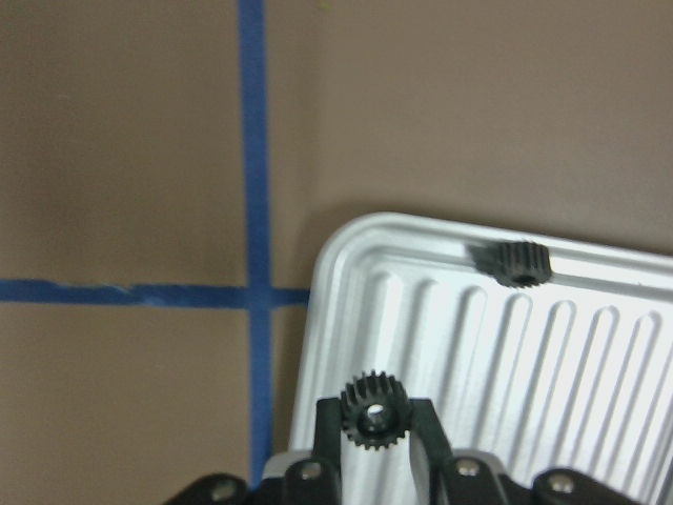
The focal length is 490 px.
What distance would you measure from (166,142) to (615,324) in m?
0.206

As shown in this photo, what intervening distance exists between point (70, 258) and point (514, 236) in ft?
0.593

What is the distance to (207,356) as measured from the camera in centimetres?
21.0

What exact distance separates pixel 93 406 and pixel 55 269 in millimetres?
62

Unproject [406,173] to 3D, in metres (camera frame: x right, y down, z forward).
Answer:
(0.027, -0.032, 0.198)

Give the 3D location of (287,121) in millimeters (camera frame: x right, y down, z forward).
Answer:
(-20, -51, 190)

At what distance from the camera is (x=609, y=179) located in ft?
0.671

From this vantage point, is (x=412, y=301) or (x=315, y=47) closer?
(x=315, y=47)

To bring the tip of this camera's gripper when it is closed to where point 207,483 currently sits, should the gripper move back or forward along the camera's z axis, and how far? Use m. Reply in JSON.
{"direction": "back", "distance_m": 0.053}

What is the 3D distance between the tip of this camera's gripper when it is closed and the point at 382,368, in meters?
0.055

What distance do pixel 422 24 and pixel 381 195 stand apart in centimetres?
6.6

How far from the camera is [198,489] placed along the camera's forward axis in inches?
4.15

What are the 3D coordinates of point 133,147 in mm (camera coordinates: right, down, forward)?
(-79, -40, 189)

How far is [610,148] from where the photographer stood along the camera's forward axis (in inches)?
7.93

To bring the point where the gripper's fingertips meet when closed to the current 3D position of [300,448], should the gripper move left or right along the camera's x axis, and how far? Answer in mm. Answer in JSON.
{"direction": "left", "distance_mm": 29}

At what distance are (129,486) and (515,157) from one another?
224 millimetres

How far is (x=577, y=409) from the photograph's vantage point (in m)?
0.226

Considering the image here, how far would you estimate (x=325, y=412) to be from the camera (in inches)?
5.60

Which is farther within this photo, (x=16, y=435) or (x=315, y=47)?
(x=16, y=435)

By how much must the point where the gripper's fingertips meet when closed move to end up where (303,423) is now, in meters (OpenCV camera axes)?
(-0.027, 0.017, 0.054)

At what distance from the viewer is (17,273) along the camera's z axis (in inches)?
7.75

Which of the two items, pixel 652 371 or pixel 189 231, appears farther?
pixel 652 371

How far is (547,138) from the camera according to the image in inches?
7.83

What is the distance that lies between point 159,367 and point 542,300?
16.8 centimetres

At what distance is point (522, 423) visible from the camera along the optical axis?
226mm
